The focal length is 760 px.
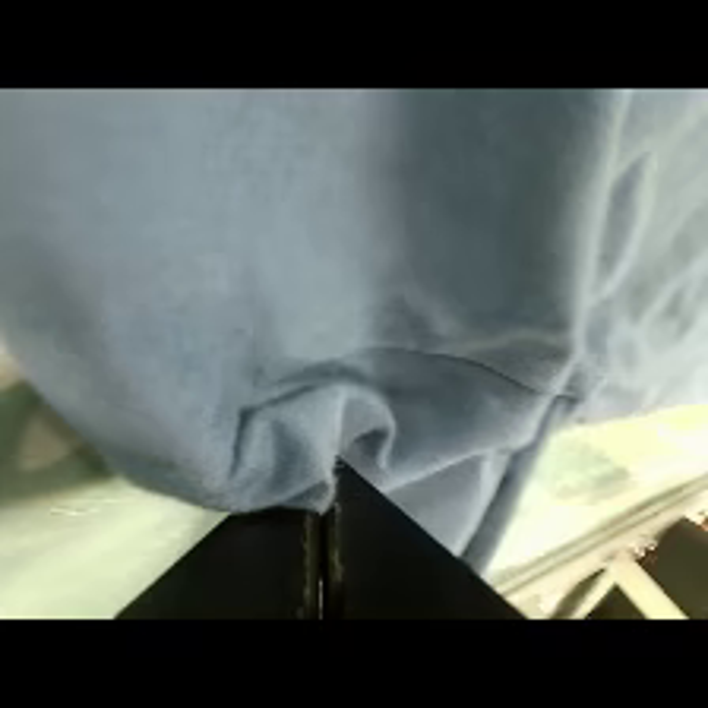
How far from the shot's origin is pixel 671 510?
552 millimetres

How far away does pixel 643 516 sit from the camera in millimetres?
506

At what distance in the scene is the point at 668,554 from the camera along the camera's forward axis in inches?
22.49

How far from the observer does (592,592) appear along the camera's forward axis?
0.54 metres

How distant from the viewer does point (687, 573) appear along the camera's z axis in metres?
0.55
